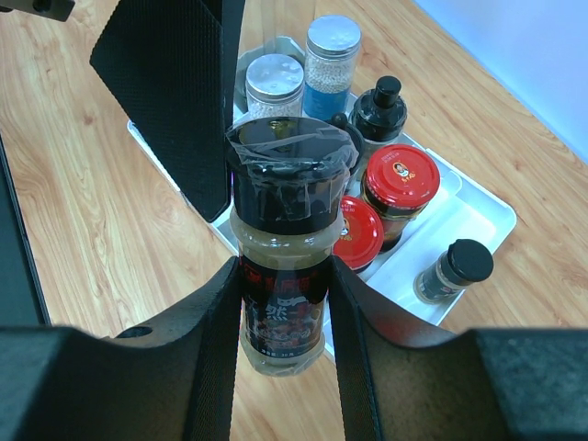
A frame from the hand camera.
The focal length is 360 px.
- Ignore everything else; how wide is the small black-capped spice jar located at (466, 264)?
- 3.6 cm
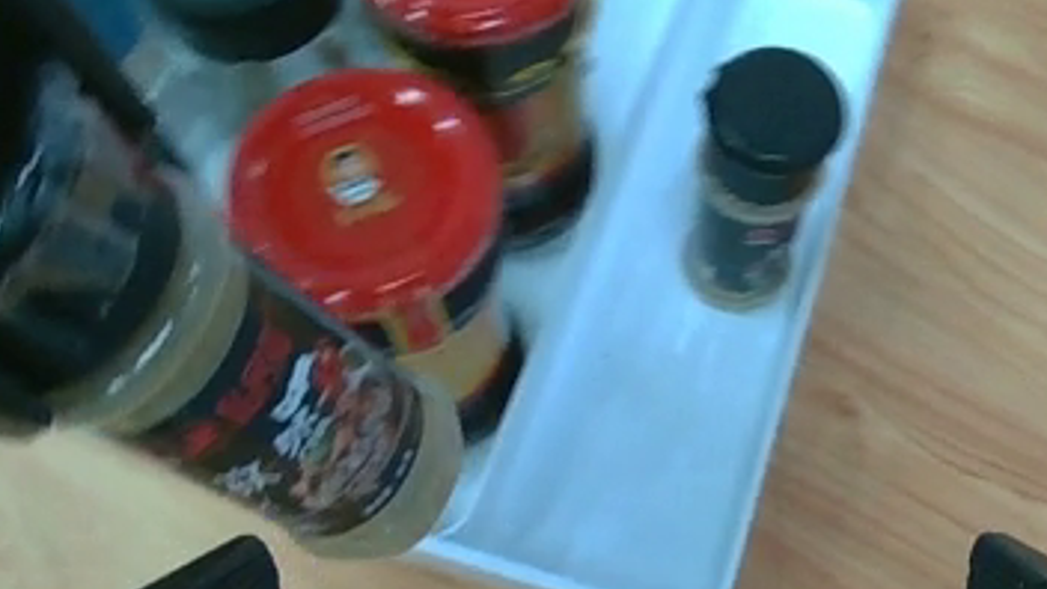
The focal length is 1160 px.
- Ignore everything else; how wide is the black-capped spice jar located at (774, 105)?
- 3.5 cm
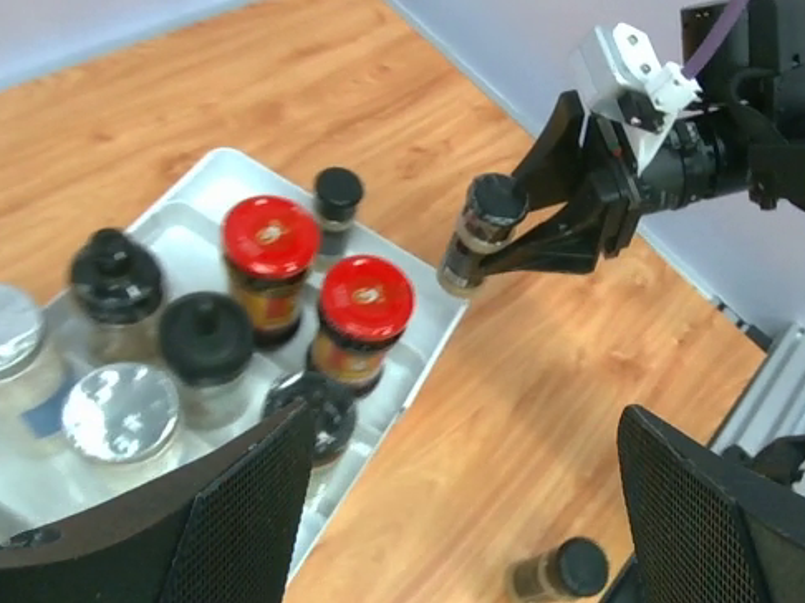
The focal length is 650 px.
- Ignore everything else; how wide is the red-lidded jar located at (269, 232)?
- 5.3 cm
